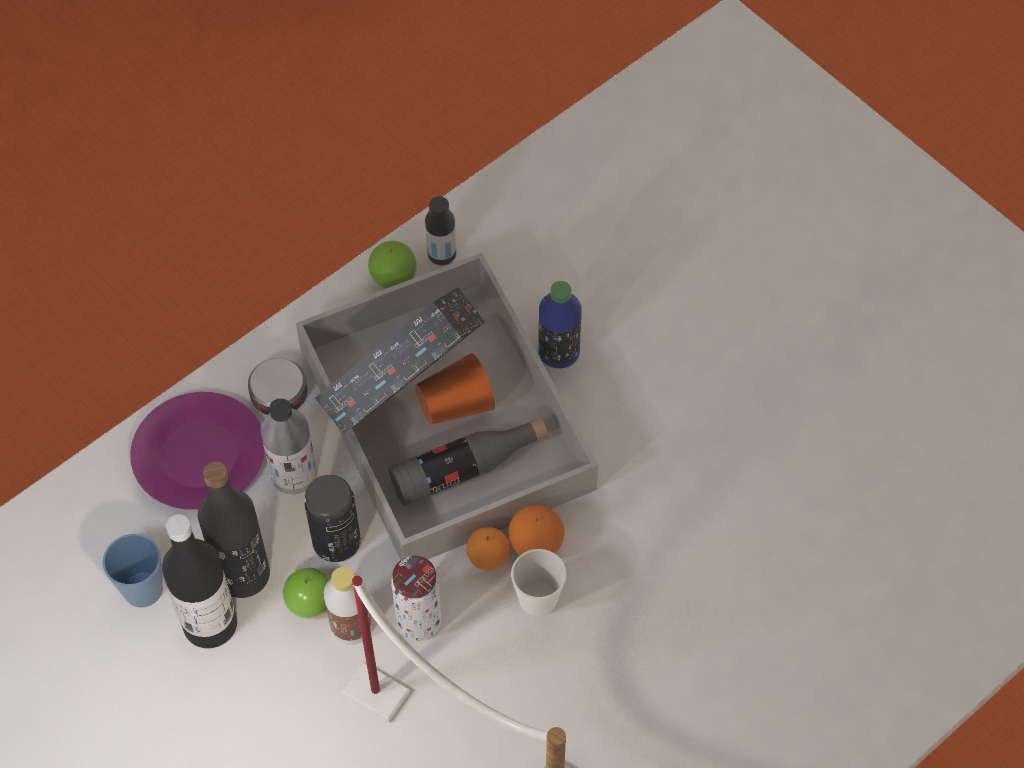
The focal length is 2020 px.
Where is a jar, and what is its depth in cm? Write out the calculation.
Pixel: (332, 518)
Opposite edges: (308, 523), (356, 513)
Apparent size = √((356 - 308)² + (523 - 513)²) = 49 px
Real size ≈ 6.7 cm
Depth = focal length × real size / apparent size = 2020 × 6.7 / 49 = 276.2 cm
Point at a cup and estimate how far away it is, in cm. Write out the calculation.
Pixel: (456, 391)
Opposite edges: (421, 405), (487, 379)
Apparent size = √((487 - 421)² + (405 - 379)²) = 71 px
Real size ≈ 10.2 cm
Depth = focal length × real size / apparent size = 2020 × 10.2 / 71 = 290.2 cm
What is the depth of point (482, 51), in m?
4.511
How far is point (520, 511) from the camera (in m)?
2.827
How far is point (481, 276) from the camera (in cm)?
306.1
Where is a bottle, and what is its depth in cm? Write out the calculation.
Pixel: (288, 448)
Opposite edges: (265, 450), (310, 441)
Apparent size = √((310 - 265)² + (450 - 441)²) = 46 px
Real size ≈ 6.4 cm
Depth = focal length × real size / apparent size = 2020 × 6.4 / 46 = 281.0 cm
